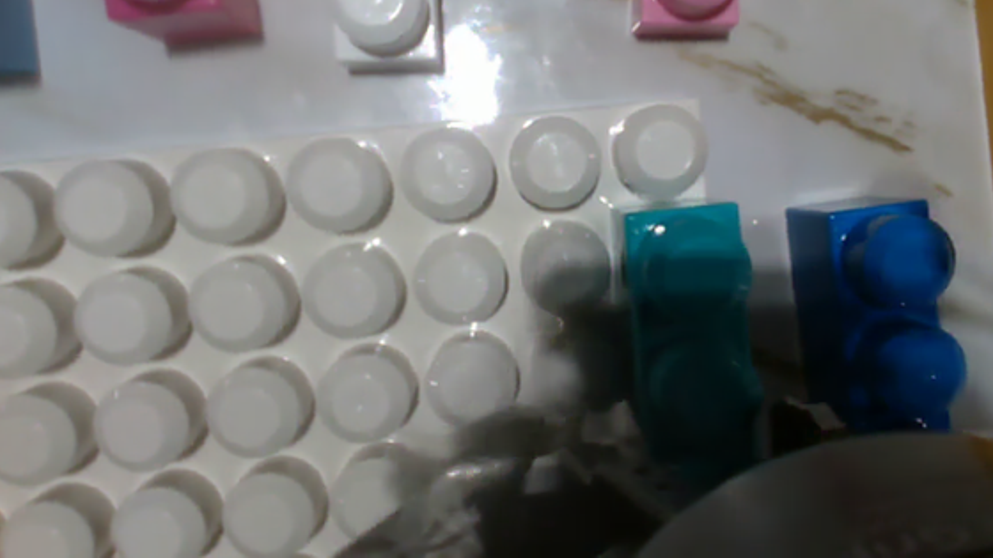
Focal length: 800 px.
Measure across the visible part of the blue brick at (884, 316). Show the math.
Actual span ~ 4.4 cm
Opposite edges: (801, 325), (937, 311)
Span in pixels = sqrt((937 - 801)**2 + (325 - 311)**2) = 137 px
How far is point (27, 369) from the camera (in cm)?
23.0
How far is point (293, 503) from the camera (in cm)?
24.3
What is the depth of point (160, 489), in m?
0.241
